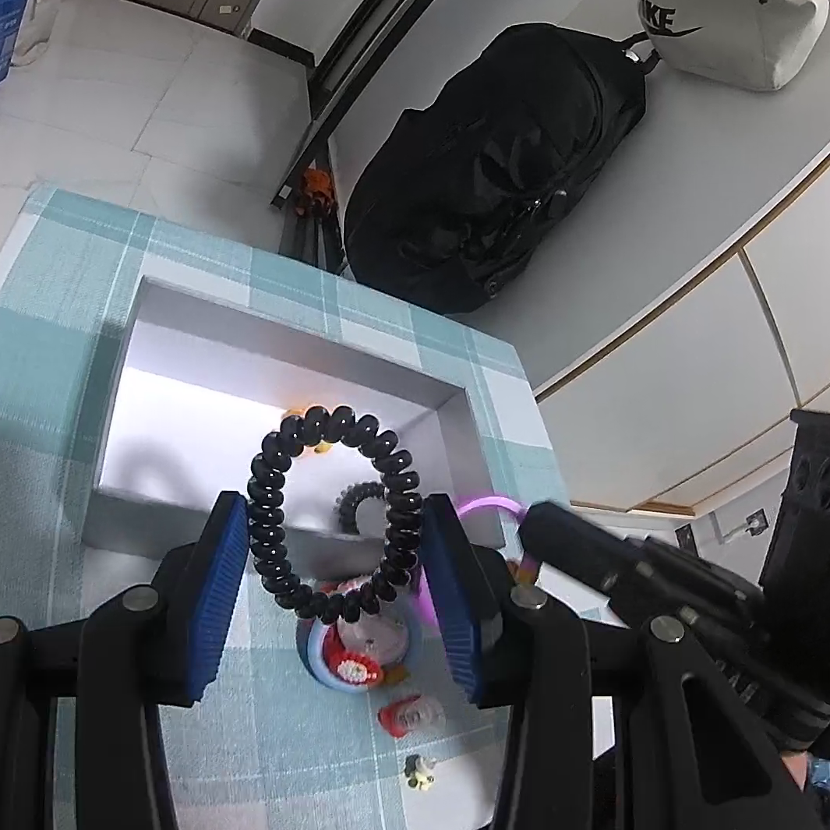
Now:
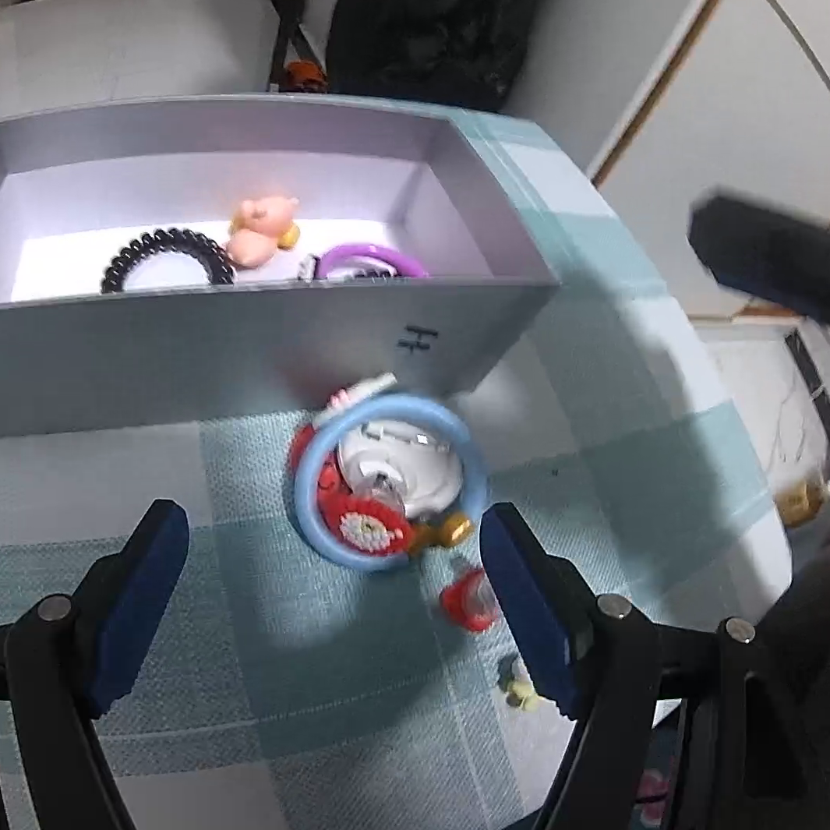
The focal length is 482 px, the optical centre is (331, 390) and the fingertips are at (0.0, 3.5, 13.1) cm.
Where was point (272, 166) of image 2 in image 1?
[331, 386]
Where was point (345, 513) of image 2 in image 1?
[342, 660]
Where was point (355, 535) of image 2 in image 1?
[346, 673]
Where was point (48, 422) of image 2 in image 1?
[134, 549]
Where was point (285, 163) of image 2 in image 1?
[341, 387]
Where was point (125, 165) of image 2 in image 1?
[223, 349]
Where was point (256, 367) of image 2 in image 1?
[298, 559]
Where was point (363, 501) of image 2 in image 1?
[354, 654]
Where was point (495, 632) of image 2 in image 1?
[407, 739]
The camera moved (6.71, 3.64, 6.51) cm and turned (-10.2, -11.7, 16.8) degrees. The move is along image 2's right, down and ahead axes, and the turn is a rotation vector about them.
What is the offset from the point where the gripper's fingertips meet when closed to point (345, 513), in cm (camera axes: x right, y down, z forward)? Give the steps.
Match in image 1: (342, 660)
Lens distortion: too large to triangulate
Depth: about 12.1 cm
Right of the camera = (x - centre x) * depth / focal length = (345 - 331) * 12.1 / 482 = 0.4 cm
Down from the camera = (y - centre y) * depth / focal length = (513 - 390) * 12.1 / 482 = 3.1 cm
Offset = (right, down, depth) - fingertips = (0.4, 3.1, 12.1) - (0.0, 3.5, 13.1) = (0.4, -0.4, -1.0) cm
Is that point where the fingertips would close? yes
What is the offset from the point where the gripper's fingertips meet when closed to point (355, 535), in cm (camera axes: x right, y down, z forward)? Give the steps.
Match in image 1: (346, 673)
Lens distortion: too large to triangulate
Depth: about 12.5 cm
Right of the camera: about 0.7 cm
Down from the camera: about 3.9 cm
Offset = (right, down, depth) - fingertips = (0.7, 3.9, 12.5) - (0.0, 3.5, 13.1) = (0.7, 0.4, -0.6) cm
Is that point where the fingertips would close? yes
